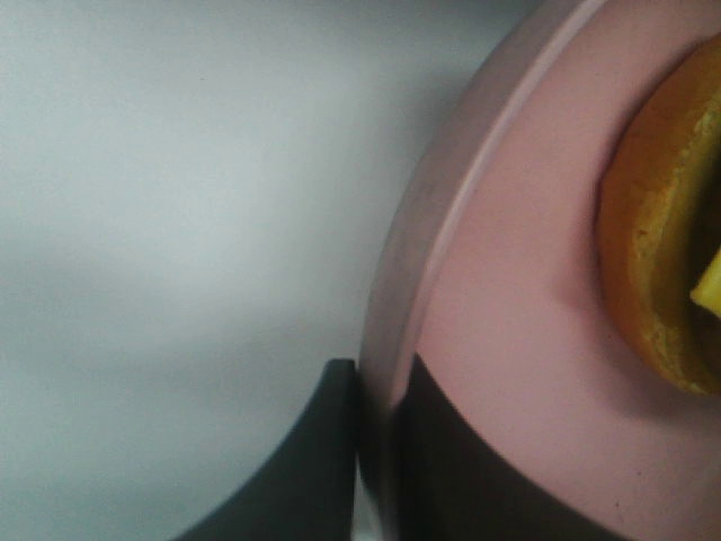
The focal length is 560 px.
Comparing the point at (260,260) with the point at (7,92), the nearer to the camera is the point at (7,92).
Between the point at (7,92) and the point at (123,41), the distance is 3.6 cm.
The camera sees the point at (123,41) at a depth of 17.4 cm.
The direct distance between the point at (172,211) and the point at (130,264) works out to 2.2 cm.
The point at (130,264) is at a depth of 18.6 cm.
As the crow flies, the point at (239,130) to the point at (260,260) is 4.8 cm.
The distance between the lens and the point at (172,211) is 19.1 cm.
